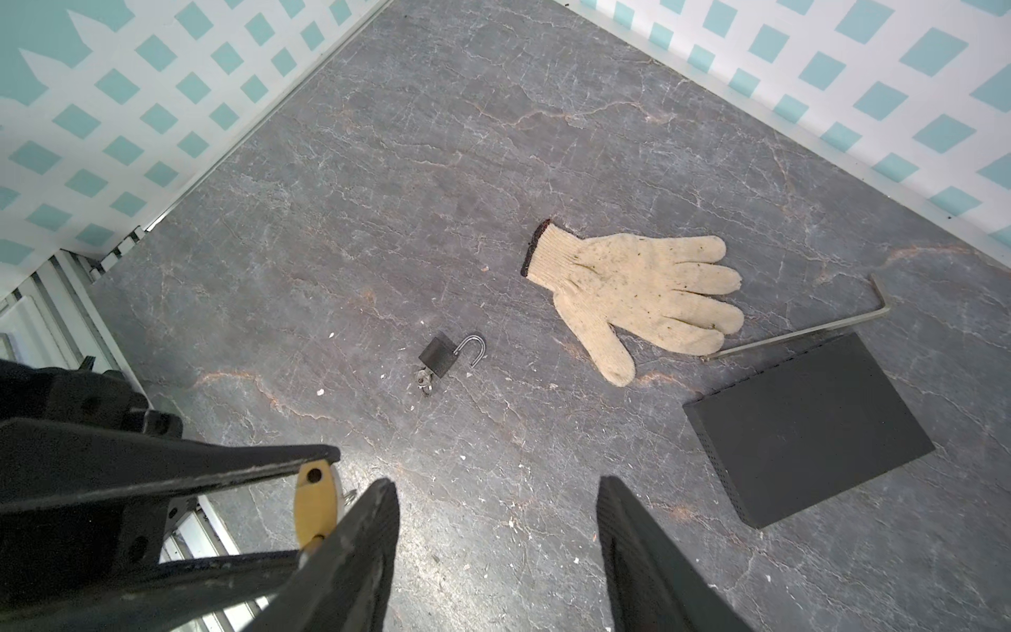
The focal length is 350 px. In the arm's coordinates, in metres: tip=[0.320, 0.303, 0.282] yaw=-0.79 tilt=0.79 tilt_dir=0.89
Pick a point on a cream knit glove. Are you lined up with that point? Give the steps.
Cream knit glove: pixel (640, 290)
Going straight down, the gripper lands at: (524, 448)
Gap right in the image ≈ 0.126 m
Gap up in the image ≈ 0.144 m
Image right, in the arm's axes = (cos(yaw), sin(yaw)) = (cos(-0.79), sin(-0.79)) = (0.704, -0.710)
Image up, in the arm's axes = (-sin(yaw), cos(yaw)) = (0.710, 0.704)
Move = gap right · image right + gap up · image up = 0.126 · (0.704, -0.710) + 0.144 · (0.710, 0.704) = (0.191, 0.012) m
Target = tip + move = (0.320, 0.303) + (0.191, 0.012) = (0.511, 0.315) m
Distance to move = √(0.191² + 0.012²) = 0.191 m
Lined up (within 0.02 m)? 0.191 ≥ 0.02, so no
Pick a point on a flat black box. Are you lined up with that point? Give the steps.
Flat black box: pixel (804, 427)
Going straight down, the gripper lands at: (524, 448)
Gap right in the image ≈ 0.242 m
Gap up in the image ≈ 0.017 m
Image right, in the arm's axes = (cos(yaw), sin(yaw)) = (cos(-0.79), sin(-0.79)) = (0.704, -0.710)
Image up, in the arm's axes = (-sin(yaw), cos(yaw)) = (0.710, 0.704)
Move = gap right · image right + gap up · image up = 0.242 · (0.704, -0.710) + 0.017 · (0.710, 0.704) = (0.182, -0.160) m
Target = tip + move = (0.320, 0.303) + (0.182, -0.160) = (0.502, 0.143) m
Distance to move = √(0.182² + (-0.160)²) = 0.242 m
Lined up (within 0.02 m)? 0.242 ≥ 0.02, so no
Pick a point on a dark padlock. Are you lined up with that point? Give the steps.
Dark padlock: pixel (438, 356)
Going straight down, the gripper lands at: (524, 448)
Gap right in the image ≈ -0.086 m
Gap up in the image ≈ 0.085 m
Image right, in the arm's axes = (cos(yaw), sin(yaw)) = (cos(-0.79), sin(-0.79)) = (0.704, -0.710)
Image up, in the arm's axes = (-sin(yaw), cos(yaw)) = (0.710, 0.704)
Move = gap right · image right + gap up · image up = -0.086 · (0.704, -0.710) + 0.085 · (0.710, 0.704) = (0.000, 0.121) m
Target = tip + move = (0.320, 0.303) + (0.000, 0.121) = (0.320, 0.424) m
Distance to move = √(0.000² + 0.121²) = 0.121 m
Lined up (within 0.02 m)? 0.121 ≥ 0.02, so no
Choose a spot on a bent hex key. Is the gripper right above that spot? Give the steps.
Bent hex key: pixel (798, 334)
Going straight down, the gripper lands at: (524, 448)
Gap right in the image ≈ 0.267 m
Gap up in the image ≈ 0.096 m
Image right, in the arm's axes = (cos(yaw), sin(yaw)) = (cos(-0.79), sin(-0.79)) = (0.704, -0.710)
Image up, in the arm's axes = (-sin(yaw), cos(yaw)) = (0.710, 0.704)
Move = gap right · image right + gap up · image up = 0.267 · (0.704, -0.710) + 0.096 · (0.710, 0.704) = (0.256, -0.122) m
Target = tip + move = (0.320, 0.303) + (0.256, -0.122) = (0.576, 0.181) m
Distance to move = √(0.256² + (-0.122)²) = 0.284 m
Lined up (within 0.02 m)? 0.284 ≥ 0.02, so no
